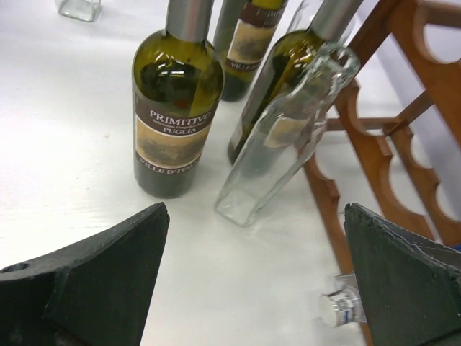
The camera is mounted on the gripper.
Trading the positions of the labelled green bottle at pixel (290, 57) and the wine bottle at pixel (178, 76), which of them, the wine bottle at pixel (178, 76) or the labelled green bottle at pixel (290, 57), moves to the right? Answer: The wine bottle.
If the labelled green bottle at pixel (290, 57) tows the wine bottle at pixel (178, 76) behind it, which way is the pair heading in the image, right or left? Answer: Right.
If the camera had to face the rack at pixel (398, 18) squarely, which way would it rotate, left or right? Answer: Right.
